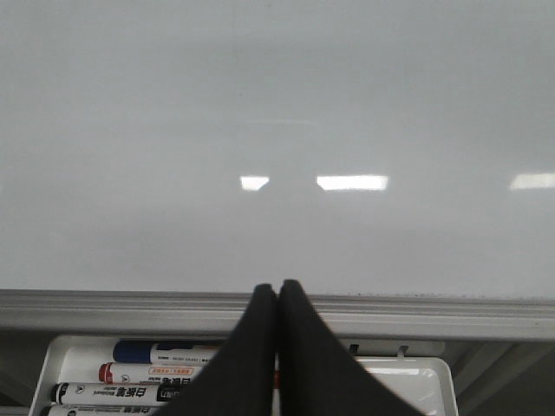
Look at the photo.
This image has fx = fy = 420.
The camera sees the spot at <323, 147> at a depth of 267 mm.
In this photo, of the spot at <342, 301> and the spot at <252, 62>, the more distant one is the spot at <252, 62>.
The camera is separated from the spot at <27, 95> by 274 mm.
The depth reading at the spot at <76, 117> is 270 mm.
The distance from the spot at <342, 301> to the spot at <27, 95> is 234 mm.
